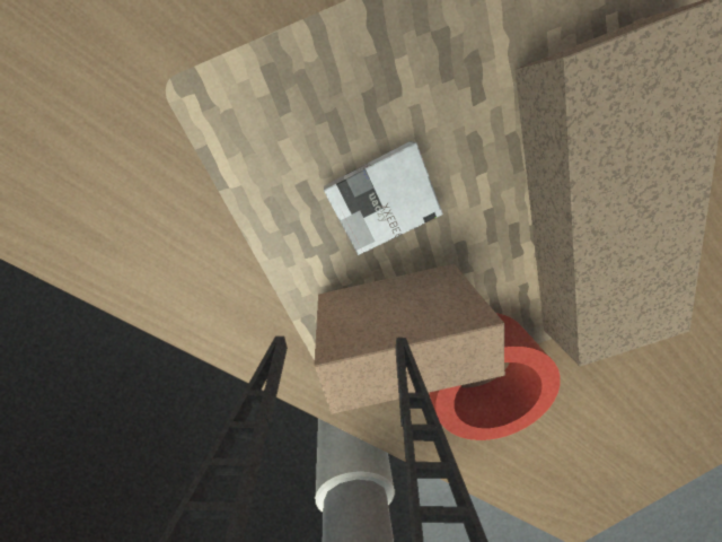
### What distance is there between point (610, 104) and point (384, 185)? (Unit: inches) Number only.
5.2

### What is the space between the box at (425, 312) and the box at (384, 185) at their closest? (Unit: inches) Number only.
1.3

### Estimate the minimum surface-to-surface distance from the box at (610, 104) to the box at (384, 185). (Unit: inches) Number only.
2.8

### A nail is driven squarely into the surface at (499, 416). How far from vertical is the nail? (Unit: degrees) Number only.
90

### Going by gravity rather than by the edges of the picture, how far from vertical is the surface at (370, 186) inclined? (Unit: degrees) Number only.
90

